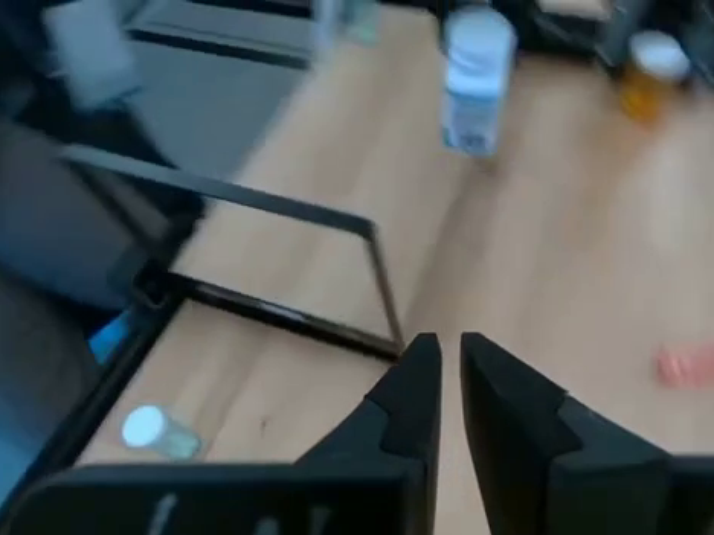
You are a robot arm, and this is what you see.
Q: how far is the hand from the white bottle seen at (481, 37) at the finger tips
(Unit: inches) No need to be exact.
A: Approx. 9 in
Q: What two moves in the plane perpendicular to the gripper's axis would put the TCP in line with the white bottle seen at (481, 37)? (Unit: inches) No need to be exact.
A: Right 1 in; up 3 in
